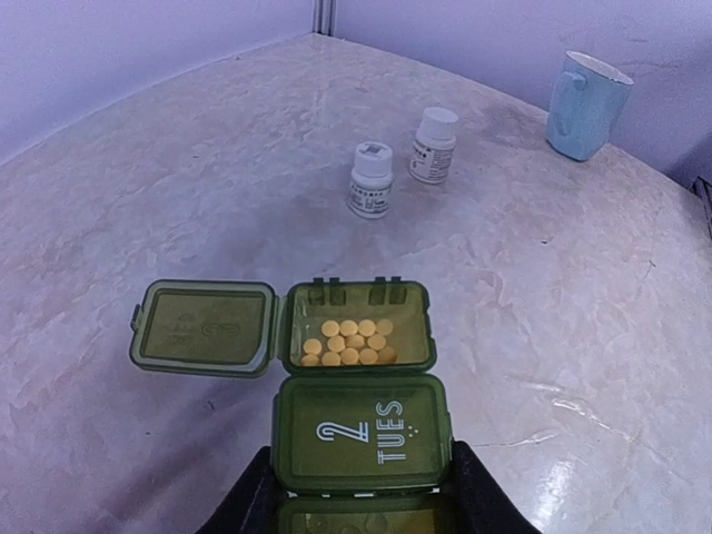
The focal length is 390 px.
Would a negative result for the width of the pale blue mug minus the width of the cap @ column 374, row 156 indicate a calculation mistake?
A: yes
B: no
A: yes

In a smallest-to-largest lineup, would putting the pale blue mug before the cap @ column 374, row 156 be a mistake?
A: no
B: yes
B: yes

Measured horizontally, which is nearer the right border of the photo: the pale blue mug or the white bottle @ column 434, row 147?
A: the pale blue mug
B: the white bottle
A: the pale blue mug

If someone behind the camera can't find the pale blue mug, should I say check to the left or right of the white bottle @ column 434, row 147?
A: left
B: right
B: right

